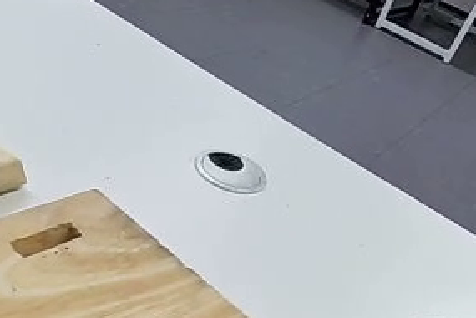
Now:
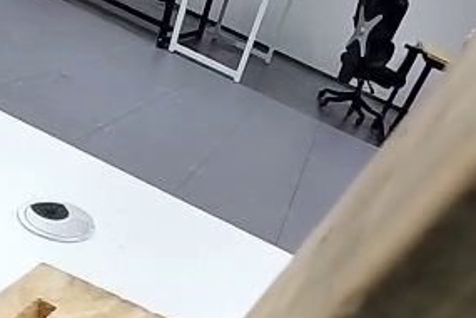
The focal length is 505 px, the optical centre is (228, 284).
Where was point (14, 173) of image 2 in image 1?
[198, 122]
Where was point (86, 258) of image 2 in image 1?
[247, 209]
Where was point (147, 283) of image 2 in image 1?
[310, 247]
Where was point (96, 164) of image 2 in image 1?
[278, 122]
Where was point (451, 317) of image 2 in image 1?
moved
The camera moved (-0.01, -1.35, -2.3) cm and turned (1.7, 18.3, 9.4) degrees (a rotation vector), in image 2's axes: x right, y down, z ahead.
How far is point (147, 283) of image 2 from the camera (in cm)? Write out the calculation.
Match in image 1: (310, 247)
Lens distortion: small
With the camera's turn undone = (310, 247) rotated by (-1.7, -18.3, -9.4) degrees = (142, 262)
Disparity in y = 262 - 283 = -21 px
Pixels from centre = 262 - 284 = -22 px
Depth = (focal length * move down - pixels from centre * move ahead) / disparity = (505 * (-1.35) - (-22) * (-2.3)) / (-21) = (-681.75 - 50.6) / (-21) = -732.35 / (-21) = 34.9 cm
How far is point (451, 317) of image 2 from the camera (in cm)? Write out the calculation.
Match in image 1: it moved, so can't triangulate
Estimated depth: about 4.9 cm
